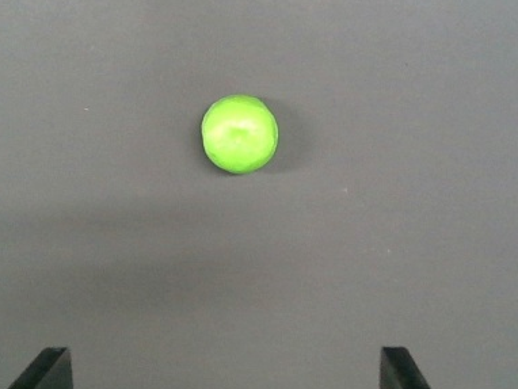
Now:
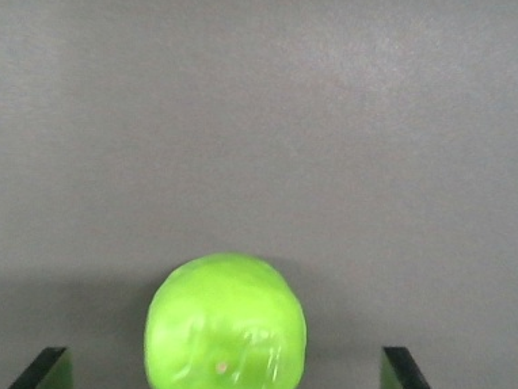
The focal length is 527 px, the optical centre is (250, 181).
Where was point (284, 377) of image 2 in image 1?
[259, 146]
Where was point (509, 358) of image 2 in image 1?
[378, 144]
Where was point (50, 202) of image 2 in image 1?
[143, 81]
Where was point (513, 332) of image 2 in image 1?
[380, 131]
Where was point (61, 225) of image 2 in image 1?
[150, 92]
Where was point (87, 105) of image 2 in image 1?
[156, 29]
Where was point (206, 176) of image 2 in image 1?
[220, 62]
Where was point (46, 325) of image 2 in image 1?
[148, 143]
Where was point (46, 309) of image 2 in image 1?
[147, 135]
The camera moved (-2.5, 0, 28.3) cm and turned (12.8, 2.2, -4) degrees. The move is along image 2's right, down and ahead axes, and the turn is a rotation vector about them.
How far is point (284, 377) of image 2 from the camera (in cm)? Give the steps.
Match in image 1: (259, 146)
Lens distortion: small
Without the rotation = (259, 146) rotated by (-12.8, -2.2, 4) degrees = (237, 264)
Disparity in y = 264 - 377 = -113 px
Pixels from centre = 264 - 181 = 83 px
Depth = (focal length · move down - pixels from centre · move ahead) / disparity = (527 · 0 - 83 · 28.3) / (-113) = (0 - 2348.9) / (-113) = -2348.9 / (-113) = 20.8 cm
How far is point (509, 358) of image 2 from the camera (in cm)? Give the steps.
Match in image 1: (378, 144)
Lens distortion: small
Without the rotation = (378, 144) rotated by (-12.8, -2.2, 4) degrees = (356, 271)
Disparity in x = 356 - 509 = -153 px
Pixels from centre = 356 - 250 = 106 px
Depth = (focal length · move right - pixels from centre · move ahead) / disparity = (527 · (-2.5) - 106 · 28.3) / (-153) = (-1317.5 - 2999.8) / (-153) = -4317.3 / (-153) = 28.2 cm
